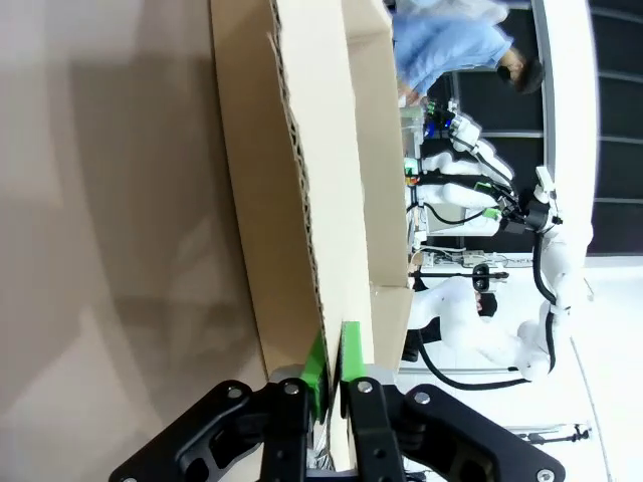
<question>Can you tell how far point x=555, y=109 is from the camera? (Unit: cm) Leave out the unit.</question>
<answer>361.8</answer>
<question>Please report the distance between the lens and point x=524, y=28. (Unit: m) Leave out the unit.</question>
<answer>3.446</answer>
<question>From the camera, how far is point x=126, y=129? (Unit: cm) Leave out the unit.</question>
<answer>16.1</answer>
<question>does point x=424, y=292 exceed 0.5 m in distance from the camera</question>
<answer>Yes.</answer>
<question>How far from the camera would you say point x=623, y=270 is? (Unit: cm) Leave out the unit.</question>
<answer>404.1</answer>
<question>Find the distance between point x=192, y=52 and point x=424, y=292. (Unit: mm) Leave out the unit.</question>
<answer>971</answer>
